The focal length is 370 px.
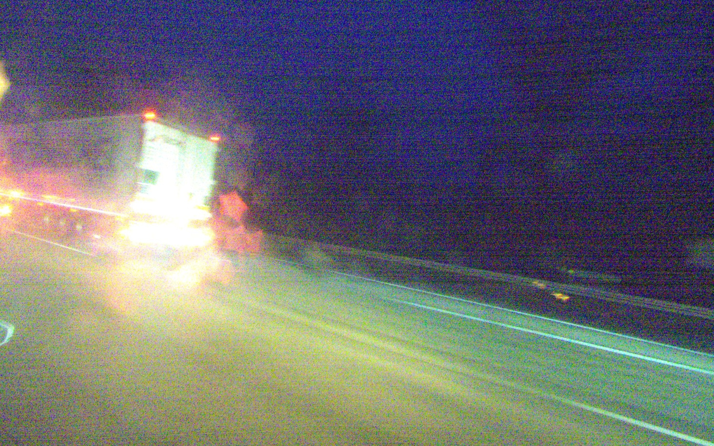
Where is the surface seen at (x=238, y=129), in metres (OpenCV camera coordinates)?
(-3.93, -3.24, 11.97)

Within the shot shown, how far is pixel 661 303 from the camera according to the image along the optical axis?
11410 mm

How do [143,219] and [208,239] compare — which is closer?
[143,219]

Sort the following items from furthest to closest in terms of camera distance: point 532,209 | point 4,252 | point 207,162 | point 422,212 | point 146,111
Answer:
point 422,212 > point 532,209 > point 207,162 > point 146,111 > point 4,252

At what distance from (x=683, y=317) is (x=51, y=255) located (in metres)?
17.5

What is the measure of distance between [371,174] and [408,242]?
6996 mm

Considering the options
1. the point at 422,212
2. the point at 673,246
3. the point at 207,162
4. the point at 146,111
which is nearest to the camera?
the point at 146,111

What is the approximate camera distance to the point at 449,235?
2203 centimetres

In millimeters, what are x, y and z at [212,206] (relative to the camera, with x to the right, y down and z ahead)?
(-4650, -825, 11697)

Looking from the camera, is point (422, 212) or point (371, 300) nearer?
point (371, 300)

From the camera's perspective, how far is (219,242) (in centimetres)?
1208

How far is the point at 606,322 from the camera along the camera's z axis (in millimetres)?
12047

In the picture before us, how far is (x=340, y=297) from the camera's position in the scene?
8626mm

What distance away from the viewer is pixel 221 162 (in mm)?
11845

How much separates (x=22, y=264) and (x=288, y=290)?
535cm

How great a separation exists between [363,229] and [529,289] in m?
14.0

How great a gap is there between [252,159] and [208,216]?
2.35m

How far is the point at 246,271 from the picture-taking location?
422 inches

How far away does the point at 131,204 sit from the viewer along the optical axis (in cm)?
1034

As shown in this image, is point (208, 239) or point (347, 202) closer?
point (208, 239)

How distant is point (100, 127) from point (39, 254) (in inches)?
192

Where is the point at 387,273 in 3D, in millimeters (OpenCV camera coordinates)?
(1312, 1773, 16796)

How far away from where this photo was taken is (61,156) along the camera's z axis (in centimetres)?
1312
